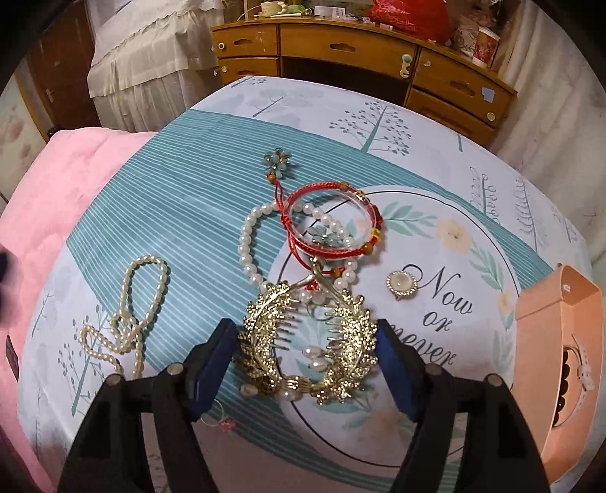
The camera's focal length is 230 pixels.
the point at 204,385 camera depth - 7.0 centimetres
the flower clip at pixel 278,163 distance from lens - 16.3 centimetres
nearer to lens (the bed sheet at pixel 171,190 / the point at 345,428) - The point at 345,428
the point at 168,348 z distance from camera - 11.5 centimetres
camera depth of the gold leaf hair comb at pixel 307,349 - 11.6 centimetres
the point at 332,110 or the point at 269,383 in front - The point at 269,383
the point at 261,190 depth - 16.5 centimetres
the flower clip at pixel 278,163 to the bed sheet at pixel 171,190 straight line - 9.7 centimetres
